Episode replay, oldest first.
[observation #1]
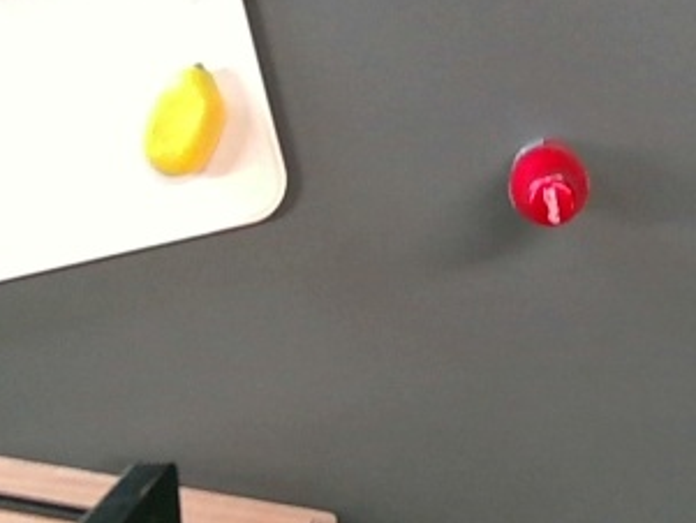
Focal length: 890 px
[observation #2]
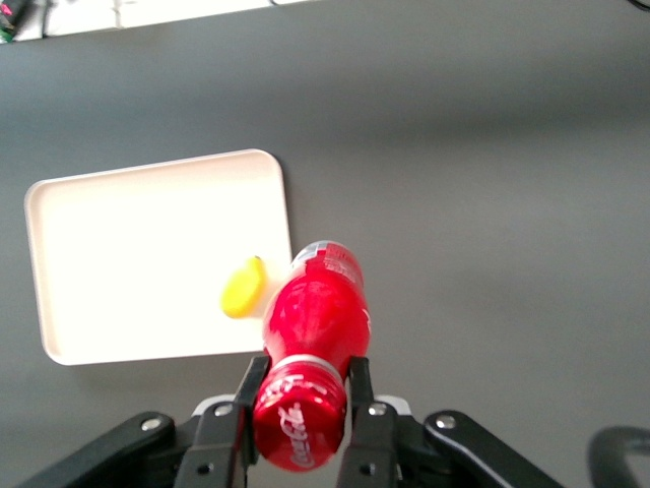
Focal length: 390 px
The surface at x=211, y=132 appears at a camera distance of 51.9 cm.
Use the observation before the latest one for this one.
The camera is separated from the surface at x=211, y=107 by 68.1 cm.
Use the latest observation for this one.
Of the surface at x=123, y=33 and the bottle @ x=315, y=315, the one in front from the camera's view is the bottle @ x=315, y=315.
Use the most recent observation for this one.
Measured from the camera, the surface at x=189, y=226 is 52.5 cm away.
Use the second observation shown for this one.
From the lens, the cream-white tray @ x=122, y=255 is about 53.6 cm away.
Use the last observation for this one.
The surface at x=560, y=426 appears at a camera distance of 48.3 cm.
